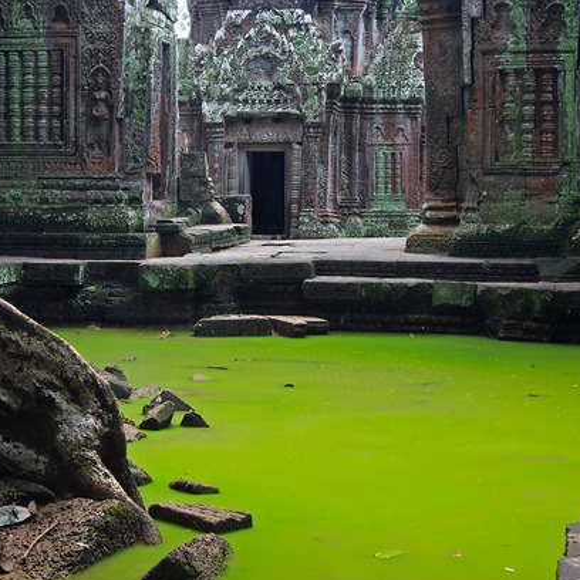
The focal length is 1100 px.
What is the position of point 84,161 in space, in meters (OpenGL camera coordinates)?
(-1.76, 1.10, -9.40)

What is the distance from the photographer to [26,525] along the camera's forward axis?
3.16 m

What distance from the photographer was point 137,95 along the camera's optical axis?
9.37m

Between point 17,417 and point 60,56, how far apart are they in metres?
6.50

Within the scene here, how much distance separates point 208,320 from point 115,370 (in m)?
2.21

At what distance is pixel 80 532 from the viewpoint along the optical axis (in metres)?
3.02

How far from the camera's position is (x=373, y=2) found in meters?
21.4

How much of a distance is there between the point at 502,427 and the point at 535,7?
5567mm

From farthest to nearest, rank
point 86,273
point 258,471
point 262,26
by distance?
point 262,26 → point 86,273 → point 258,471

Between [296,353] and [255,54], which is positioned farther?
[255,54]

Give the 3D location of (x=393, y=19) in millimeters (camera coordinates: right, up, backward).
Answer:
(2052, 5388, -21881)

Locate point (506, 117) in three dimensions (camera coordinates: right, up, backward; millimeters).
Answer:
(1859, 1483, -9500)

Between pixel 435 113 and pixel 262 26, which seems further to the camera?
pixel 262 26

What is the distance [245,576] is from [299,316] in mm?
5633

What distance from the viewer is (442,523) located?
341cm

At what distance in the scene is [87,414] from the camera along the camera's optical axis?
11.3 ft

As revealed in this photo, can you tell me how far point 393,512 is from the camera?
3.51 meters

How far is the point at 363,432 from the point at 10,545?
1.98 m

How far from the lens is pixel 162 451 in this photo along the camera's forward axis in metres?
4.31

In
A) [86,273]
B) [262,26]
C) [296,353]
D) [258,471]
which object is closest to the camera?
[258,471]

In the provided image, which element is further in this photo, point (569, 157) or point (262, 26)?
point (262, 26)

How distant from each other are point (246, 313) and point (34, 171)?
2.37 metres

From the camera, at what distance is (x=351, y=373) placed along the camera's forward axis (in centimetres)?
631
